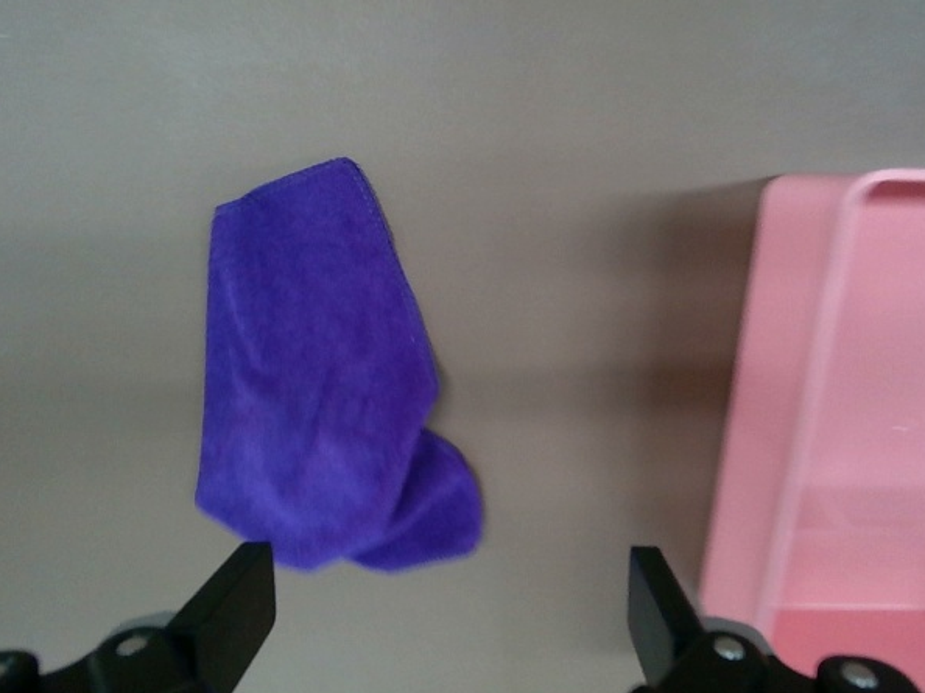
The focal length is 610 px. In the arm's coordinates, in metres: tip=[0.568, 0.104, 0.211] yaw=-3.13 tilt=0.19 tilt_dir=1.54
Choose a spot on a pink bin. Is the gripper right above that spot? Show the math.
Pink bin: at (852, 534)
Spot straight below the gripper: (478, 333)
Gap right in the picture ≈ 0.250 m
Gap up in the picture ≈ -0.145 m
Picture right, in the arm's axes = (cos(yaw), sin(yaw)) = (cos(-3.13), sin(-3.13)) = (-1.000, -0.012)
Picture up, in the arm's axes = (-sin(yaw), cos(yaw)) = (0.012, -1.000)
Move = gap right × picture right + gap up × picture up = 0.250 × (-1.000, -0.012) + (-0.145) × (0.012, -1.000) = (-0.252, 0.142) m
Goal = tip + move = (0.568, 0.104) + (-0.252, 0.142) = (0.316, 0.246) m
Distance to move = √((-0.252)² + 0.142²) = 0.289 m
Lined up (within 0.02 m)? 0.289 ≥ 0.02, so no
